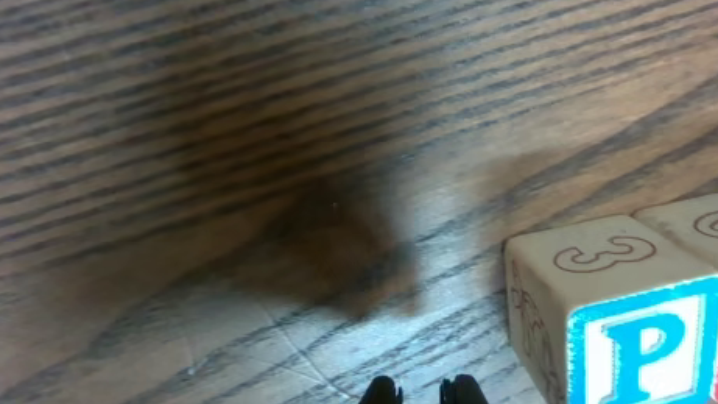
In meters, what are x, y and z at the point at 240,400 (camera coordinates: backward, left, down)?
(-0.114, 0.026, 0.044)

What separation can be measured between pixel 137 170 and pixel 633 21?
9.8cm

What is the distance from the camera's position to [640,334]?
82 millimetres

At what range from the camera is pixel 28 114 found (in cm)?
9.2

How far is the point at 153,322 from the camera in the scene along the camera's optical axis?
0.106 meters

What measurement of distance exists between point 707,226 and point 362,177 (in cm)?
7.1

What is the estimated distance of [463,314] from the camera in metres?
0.113

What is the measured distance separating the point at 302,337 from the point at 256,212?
0.098 ft

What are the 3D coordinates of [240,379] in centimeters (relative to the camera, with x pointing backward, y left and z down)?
(-11.3, 2.6, 3.9)

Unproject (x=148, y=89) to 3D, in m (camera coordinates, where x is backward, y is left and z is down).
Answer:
(-0.092, 0.036, -0.019)

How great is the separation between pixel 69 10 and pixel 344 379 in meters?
0.088

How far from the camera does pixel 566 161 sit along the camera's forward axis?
103 mm

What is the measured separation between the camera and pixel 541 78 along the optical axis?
3.81 inches

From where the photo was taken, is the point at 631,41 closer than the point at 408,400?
Yes

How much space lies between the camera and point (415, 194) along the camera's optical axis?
10.2 cm

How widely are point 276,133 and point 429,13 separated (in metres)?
0.035

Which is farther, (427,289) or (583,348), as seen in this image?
(427,289)

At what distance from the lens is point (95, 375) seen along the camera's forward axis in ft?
0.358

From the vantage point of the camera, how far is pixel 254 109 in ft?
0.311

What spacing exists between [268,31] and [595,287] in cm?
7.2
